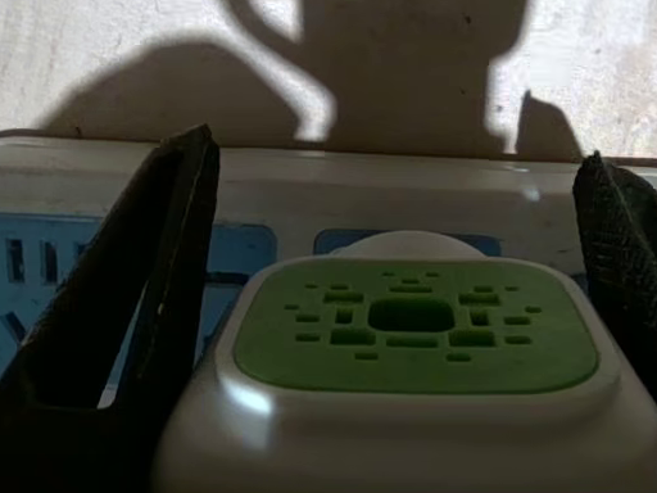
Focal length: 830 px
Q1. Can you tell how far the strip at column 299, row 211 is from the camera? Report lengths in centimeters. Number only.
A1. 16

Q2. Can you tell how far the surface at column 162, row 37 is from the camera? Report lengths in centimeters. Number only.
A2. 19

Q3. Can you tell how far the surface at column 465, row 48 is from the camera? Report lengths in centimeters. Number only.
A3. 19

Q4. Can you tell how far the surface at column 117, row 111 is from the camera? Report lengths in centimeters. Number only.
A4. 19

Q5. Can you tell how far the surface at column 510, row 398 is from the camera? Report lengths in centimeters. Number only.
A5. 8

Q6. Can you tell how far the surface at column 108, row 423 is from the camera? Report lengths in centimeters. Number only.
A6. 8

